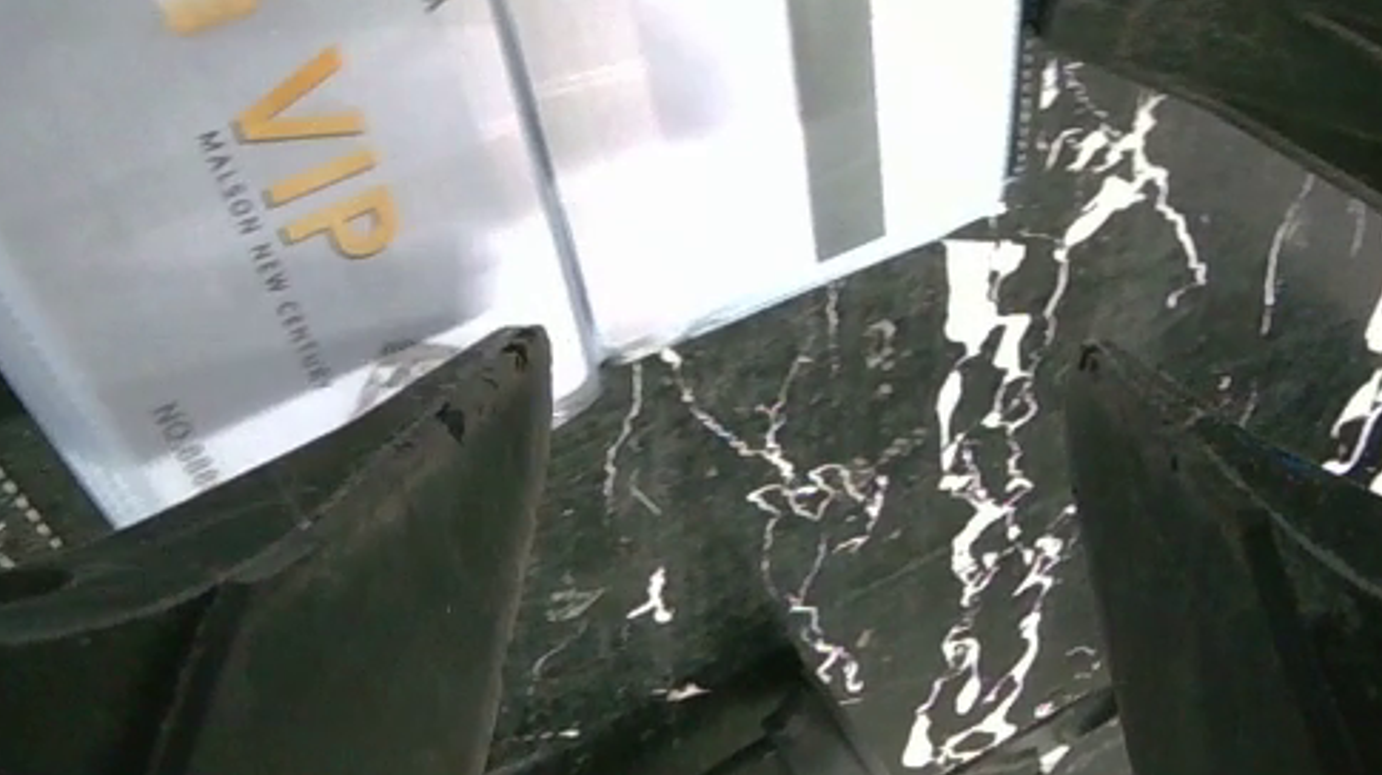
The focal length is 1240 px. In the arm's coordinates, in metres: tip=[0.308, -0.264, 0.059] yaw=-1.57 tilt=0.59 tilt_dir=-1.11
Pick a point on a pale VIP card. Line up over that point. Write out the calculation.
Pale VIP card: pixel (160, 75)
Spot straight below the gripper: (688, 228)
Offset right in the picture ≈ -0.056 m
Offset up in the picture ≈ 0.042 m
Picture right, in the arm's axes = (cos(yaw), sin(yaw)) = (cos(-1.57), sin(-1.57)) = (0.001, -1.000)
Picture up, in the arm's axes = (-sin(yaw), cos(yaw)) = (1.000, 0.001)
Move = offset right × picture right + offset up × picture up = -0.056 × (0.001, -1.000) + 0.042 × (1.000, 0.001) = (0.042, 0.056) m
Goal = tip + move = (0.308, -0.264) + (0.042, 0.056) = (0.350, -0.208) m
Distance to move = √(0.042² + 0.056²) = 0.070 m
Lined up before moving (within 0.02 m)? 0.070 ≥ 0.02, so no
